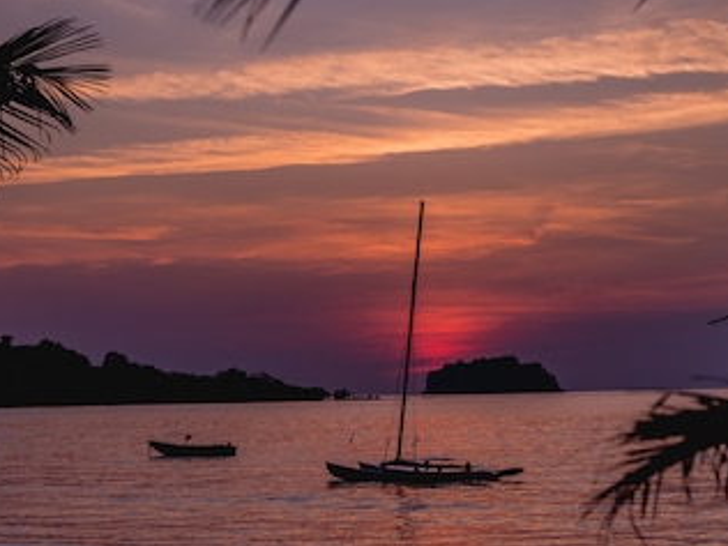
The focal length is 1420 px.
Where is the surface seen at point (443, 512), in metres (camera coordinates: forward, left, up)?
(64.78, -3.63, -10.93)

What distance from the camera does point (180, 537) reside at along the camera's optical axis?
55104 millimetres

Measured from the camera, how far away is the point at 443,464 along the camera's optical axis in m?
79.1

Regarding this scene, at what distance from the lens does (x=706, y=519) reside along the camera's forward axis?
56085 mm

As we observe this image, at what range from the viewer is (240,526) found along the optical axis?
60719 mm

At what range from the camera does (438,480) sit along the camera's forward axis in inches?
2912

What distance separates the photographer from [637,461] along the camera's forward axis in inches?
110

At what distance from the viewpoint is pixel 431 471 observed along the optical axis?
76734mm

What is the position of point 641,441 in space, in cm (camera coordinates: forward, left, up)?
(270, -53, -32)

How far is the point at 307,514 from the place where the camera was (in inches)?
2624

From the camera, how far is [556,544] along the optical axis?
49.7 metres

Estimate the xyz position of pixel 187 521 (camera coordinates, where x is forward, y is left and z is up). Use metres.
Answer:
(62.47, 7.64, -10.83)

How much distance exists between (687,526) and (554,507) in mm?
12037
